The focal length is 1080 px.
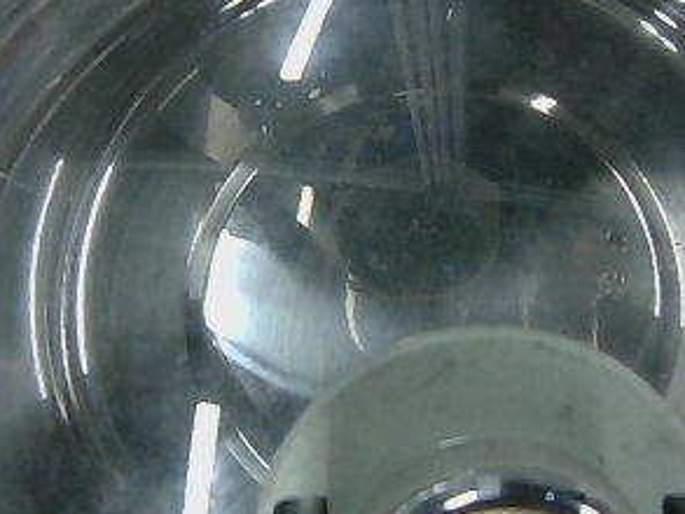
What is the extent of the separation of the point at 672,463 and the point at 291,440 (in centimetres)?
5.9

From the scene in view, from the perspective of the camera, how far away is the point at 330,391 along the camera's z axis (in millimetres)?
176

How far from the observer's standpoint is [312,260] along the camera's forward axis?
260mm

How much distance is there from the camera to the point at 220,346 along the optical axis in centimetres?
26.5

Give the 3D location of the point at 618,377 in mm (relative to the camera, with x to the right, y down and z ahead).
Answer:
(43, 19, 169)

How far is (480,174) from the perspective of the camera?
0.26 m

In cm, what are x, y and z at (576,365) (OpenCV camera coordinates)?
(3.7, 1.7, 17.0)

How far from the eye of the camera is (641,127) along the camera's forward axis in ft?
0.81

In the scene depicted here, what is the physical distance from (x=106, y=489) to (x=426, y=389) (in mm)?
109

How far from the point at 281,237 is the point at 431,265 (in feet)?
0.13

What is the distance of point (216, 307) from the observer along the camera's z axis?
26.1 centimetres

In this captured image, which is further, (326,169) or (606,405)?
(326,169)

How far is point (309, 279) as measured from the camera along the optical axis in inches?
10.29

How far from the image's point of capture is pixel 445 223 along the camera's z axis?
0.27m

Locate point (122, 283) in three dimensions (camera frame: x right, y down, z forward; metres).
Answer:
(-0.049, 0.006, 0.249)

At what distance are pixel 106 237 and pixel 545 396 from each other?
0.12 meters

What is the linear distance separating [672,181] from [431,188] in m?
0.06

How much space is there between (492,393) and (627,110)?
10.6 cm

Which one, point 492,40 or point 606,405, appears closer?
point 606,405

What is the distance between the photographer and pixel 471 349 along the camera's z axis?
0.565 feet
